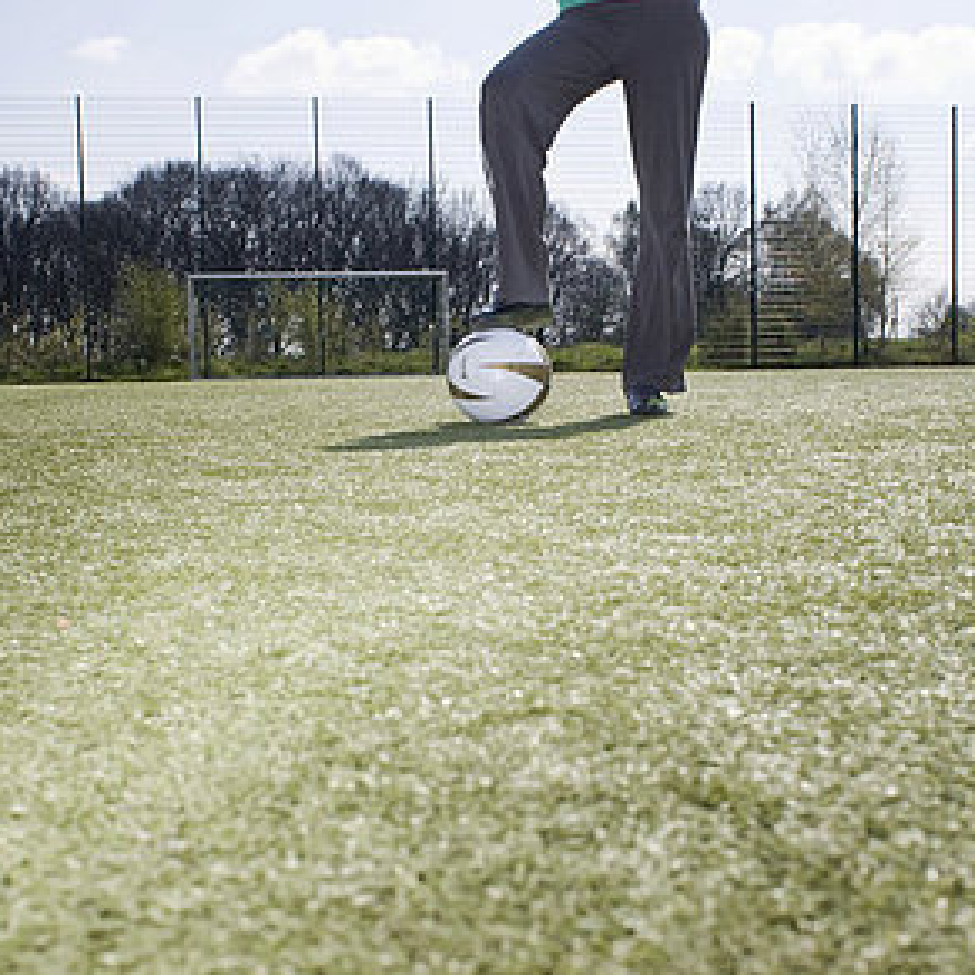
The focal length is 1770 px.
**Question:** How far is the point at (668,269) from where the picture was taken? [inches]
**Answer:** 174.4 in

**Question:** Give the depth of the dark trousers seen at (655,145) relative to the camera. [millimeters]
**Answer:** 4403 mm

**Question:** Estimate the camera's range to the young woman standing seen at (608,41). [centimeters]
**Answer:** 433.9 cm

